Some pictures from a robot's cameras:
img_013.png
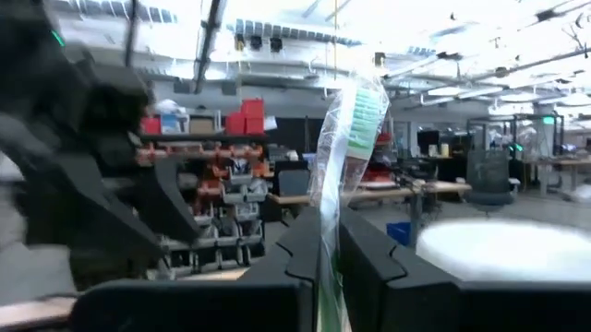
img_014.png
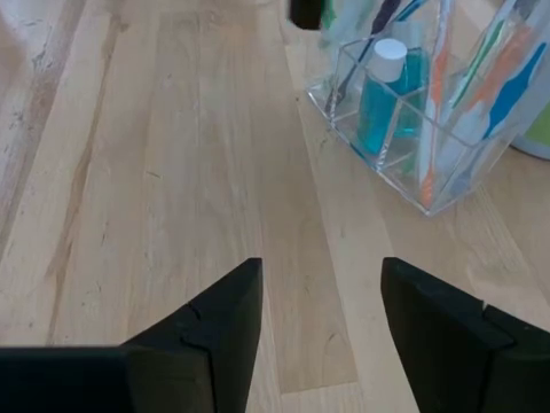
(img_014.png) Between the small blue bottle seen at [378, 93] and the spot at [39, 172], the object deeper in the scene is the spot at [39, 172].
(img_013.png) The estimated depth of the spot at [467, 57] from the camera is 4.708 metres.
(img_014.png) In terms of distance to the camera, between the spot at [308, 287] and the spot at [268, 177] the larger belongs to the spot at [268, 177].
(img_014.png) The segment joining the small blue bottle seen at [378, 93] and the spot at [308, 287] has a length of 0.150 metres.
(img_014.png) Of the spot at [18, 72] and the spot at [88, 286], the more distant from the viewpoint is the spot at [18, 72].
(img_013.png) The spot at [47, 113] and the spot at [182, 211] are 0.130 metres apart.
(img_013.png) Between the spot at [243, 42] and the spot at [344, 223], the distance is 4.710 metres.
